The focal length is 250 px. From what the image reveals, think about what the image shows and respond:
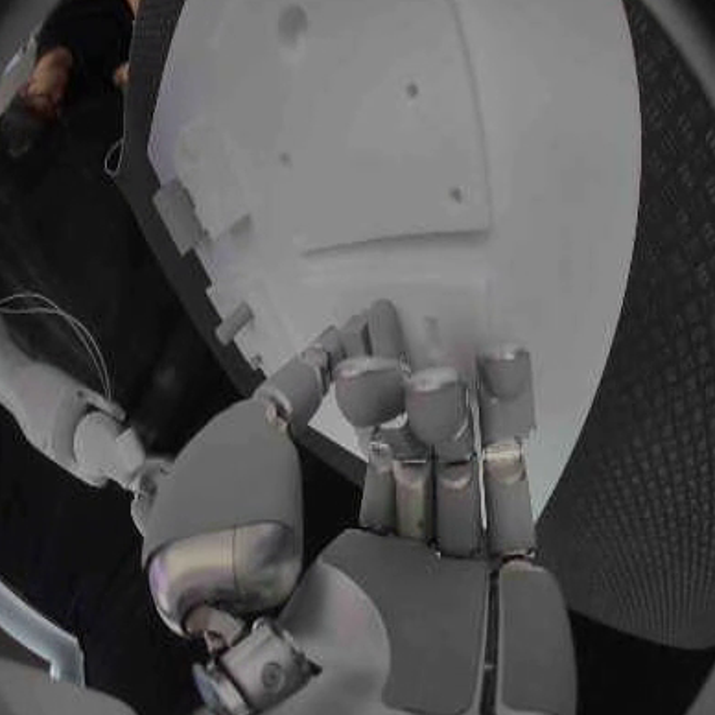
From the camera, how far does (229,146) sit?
5.31 inches

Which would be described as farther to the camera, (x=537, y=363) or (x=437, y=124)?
(x=537, y=363)

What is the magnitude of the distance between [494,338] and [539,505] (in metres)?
0.12

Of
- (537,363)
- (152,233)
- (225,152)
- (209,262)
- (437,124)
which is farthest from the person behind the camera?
(152,233)

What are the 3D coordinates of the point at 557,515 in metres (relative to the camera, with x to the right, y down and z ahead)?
(0.152, 0.091, 0.137)

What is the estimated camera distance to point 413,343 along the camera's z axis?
129 millimetres

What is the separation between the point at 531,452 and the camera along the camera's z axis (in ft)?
0.40

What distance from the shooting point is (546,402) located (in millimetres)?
101

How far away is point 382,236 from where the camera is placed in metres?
0.10

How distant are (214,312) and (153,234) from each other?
232 millimetres

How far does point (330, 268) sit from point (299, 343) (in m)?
0.09

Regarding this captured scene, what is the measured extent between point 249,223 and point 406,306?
13.4 centimetres

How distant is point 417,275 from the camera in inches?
4.32

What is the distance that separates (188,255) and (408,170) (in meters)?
0.36

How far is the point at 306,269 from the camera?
0.16 m

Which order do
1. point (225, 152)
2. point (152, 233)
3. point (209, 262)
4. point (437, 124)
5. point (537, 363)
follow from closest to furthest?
1. point (437, 124)
2. point (537, 363)
3. point (225, 152)
4. point (209, 262)
5. point (152, 233)

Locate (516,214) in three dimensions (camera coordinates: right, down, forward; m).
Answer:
(0.055, -0.041, 0.072)

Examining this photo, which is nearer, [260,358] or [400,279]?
[400,279]

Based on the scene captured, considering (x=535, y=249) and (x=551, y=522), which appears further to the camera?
(x=551, y=522)

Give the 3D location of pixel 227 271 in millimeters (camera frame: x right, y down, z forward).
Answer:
(-140, -77, 246)

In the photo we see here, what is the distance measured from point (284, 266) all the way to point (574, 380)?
18.3cm

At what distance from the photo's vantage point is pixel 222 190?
0.476ft

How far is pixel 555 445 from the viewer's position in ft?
0.35
